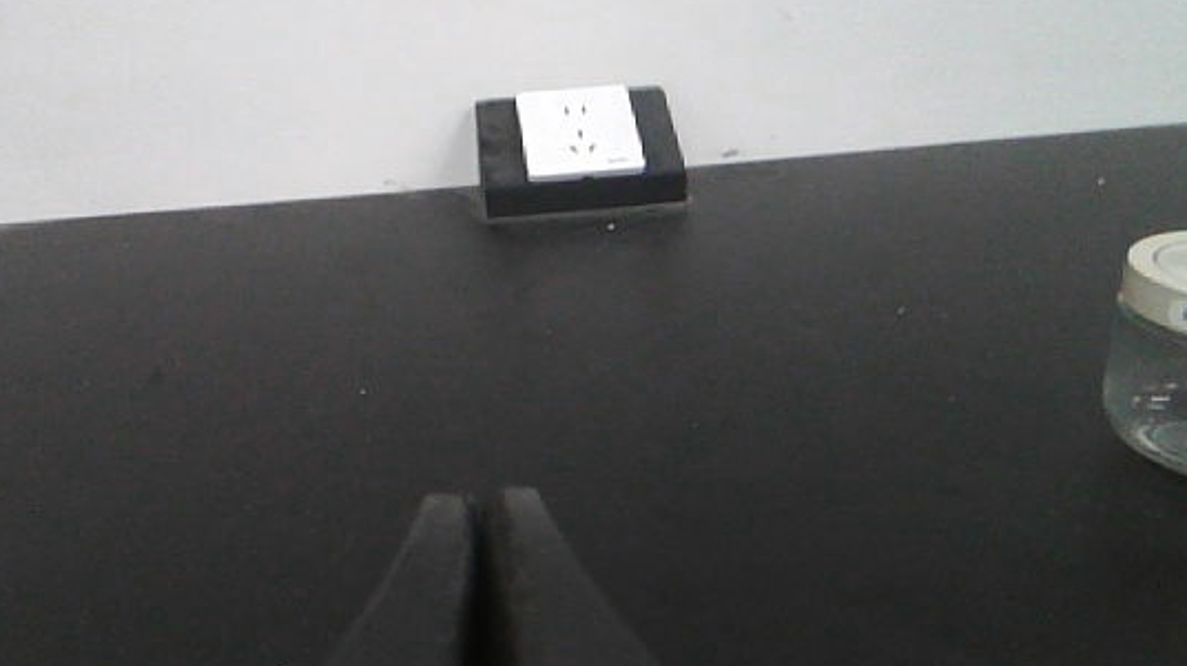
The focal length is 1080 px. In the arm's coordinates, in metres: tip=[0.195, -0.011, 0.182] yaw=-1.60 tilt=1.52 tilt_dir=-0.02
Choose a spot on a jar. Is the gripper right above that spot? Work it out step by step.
Jar: at (1168, 357)
Going straight down, the gripper lands: below the picture
Gap right in the picture ≈ 0.253 m
Gap up in the picture ≈ 0.263 m
Picture right, in the arm's axes = (cos(yaw), sin(yaw)) = (cos(-1.60), sin(-1.60)) = (-0.029, -1.000)
Picture up, in the arm's axes = (-sin(yaw), cos(yaw)) = (1.000, -0.029)
Move = gap right * picture right + gap up * picture up = 0.253 * (-0.029, -1.000) + 0.263 * (1.000, -0.029) = (0.256, -0.261) m
Target = tip + move = (0.195, -0.011) + (0.256, -0.261) = (0.451, -0.272) m
Distance to move = sqrt(0.256^2 + (-0.261)^2) = 0.366 m
Lined up (within 0.02 m)? 0.366 >= 0.02, so no
